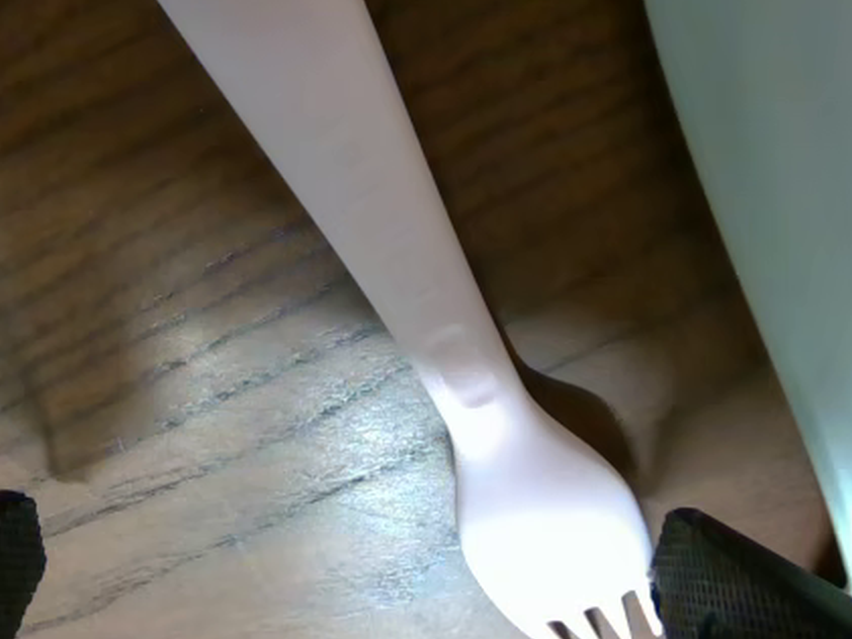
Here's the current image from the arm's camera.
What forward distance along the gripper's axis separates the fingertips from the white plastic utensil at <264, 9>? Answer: 0.4 in
